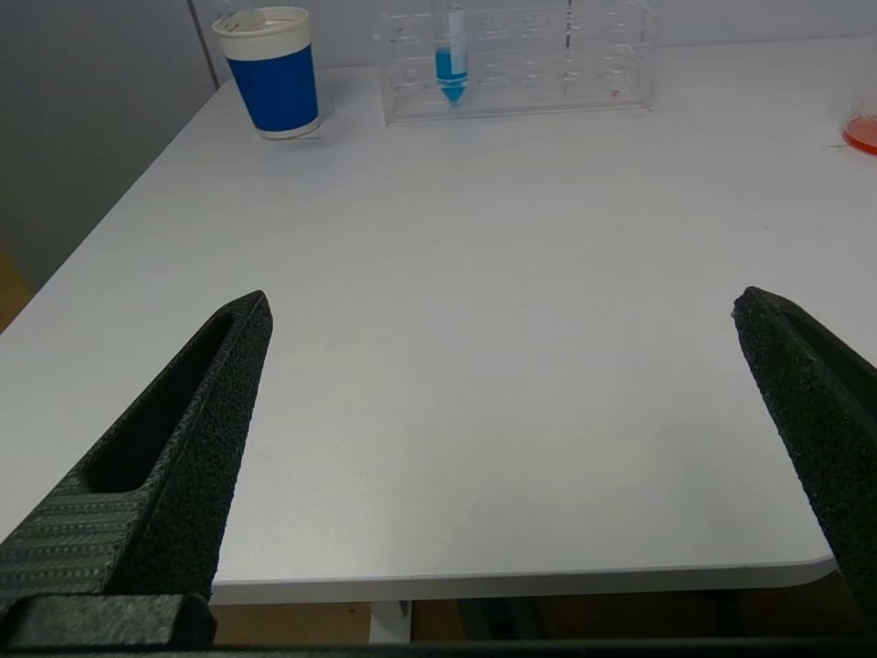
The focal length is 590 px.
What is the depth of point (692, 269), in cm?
33.7
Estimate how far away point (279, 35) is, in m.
0.459
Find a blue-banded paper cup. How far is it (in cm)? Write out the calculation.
Location: (264, 35)
Opposite edges: (233, 77), (313, 69)
Span in the image = sqrt((313 - 233)^2 + (77 - 69)^2) = 80 px
True span ≈ 6.5 cm
Depth = focal length * true span / span in the image = 590 * 6.5 / 80 = 47.9 cm
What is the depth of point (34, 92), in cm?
75.5
